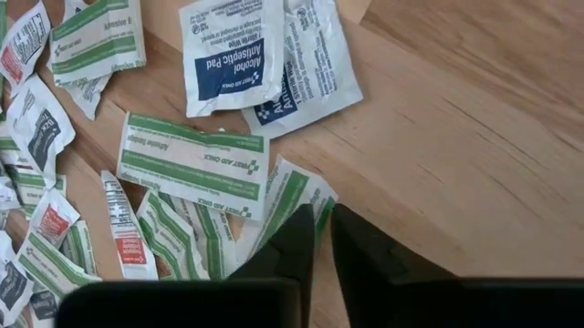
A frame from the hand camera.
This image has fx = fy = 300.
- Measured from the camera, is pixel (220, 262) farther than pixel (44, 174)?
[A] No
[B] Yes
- A
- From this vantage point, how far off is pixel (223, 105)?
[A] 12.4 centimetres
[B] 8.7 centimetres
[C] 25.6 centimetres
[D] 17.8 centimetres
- A
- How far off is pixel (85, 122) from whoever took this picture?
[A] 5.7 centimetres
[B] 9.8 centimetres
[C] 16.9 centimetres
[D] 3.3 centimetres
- C
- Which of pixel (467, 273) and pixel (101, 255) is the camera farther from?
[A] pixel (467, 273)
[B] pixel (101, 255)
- B
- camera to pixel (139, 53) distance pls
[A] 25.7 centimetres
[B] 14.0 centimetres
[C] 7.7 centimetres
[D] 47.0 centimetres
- B
